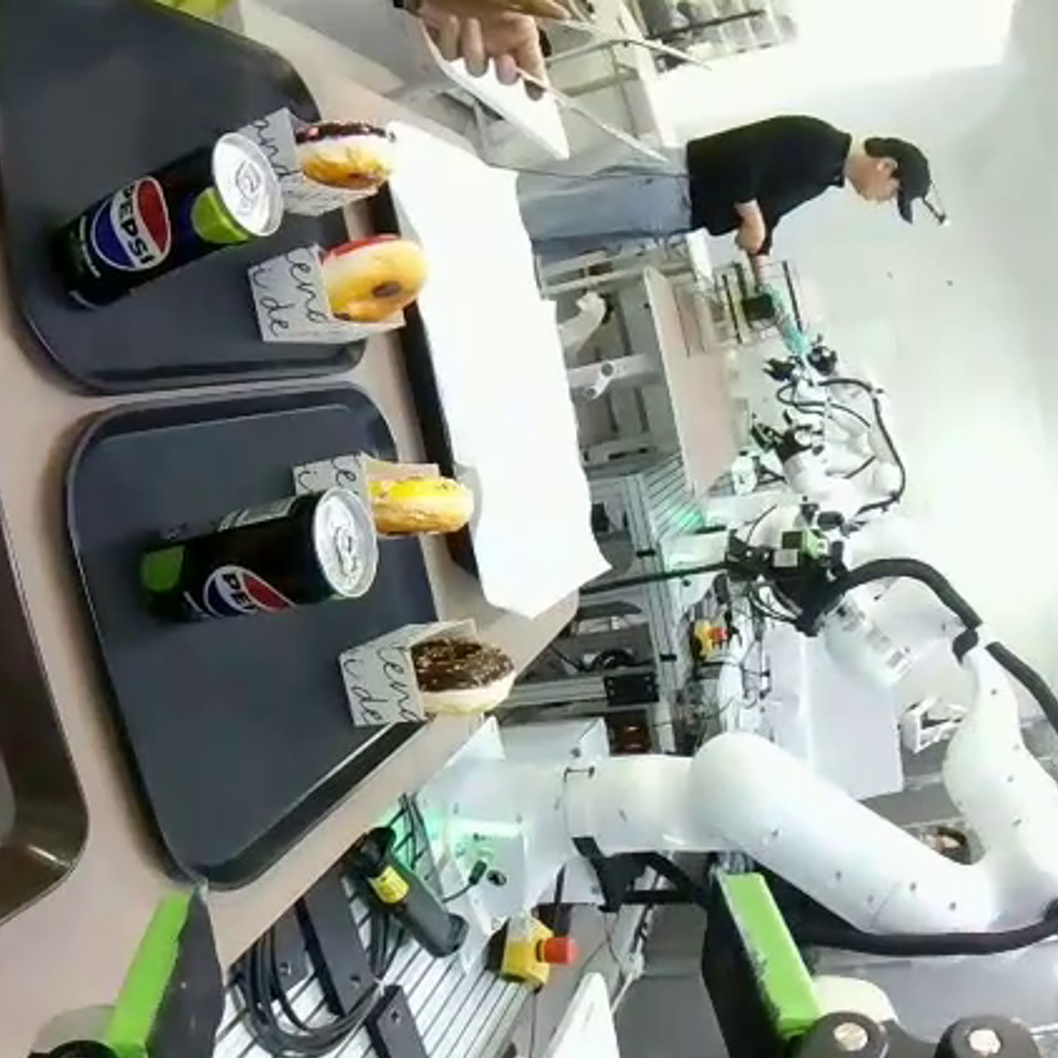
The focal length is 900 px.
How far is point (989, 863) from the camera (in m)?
0.831
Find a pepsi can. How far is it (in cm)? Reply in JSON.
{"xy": [289, 552], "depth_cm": 39.8}
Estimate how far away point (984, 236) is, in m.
3.557
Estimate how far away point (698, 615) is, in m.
2.793
